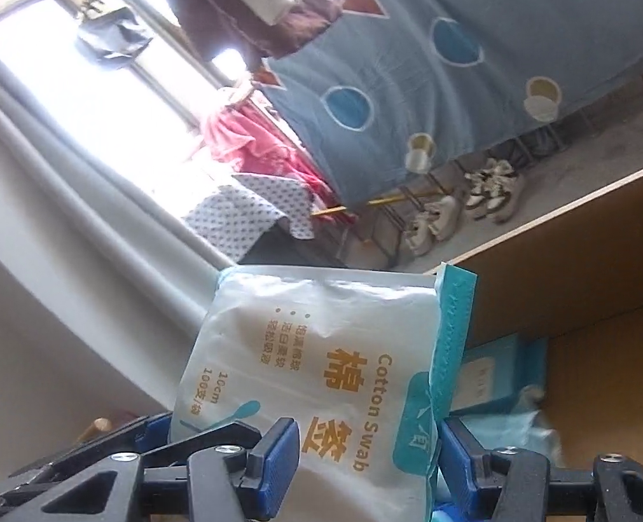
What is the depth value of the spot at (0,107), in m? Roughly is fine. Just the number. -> 1.09
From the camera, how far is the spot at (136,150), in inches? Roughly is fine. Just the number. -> 82
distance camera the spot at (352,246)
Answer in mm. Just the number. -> 2154
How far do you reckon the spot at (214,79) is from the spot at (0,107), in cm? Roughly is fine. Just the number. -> 137
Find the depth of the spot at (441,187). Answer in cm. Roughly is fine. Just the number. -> 198
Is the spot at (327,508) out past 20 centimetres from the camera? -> no
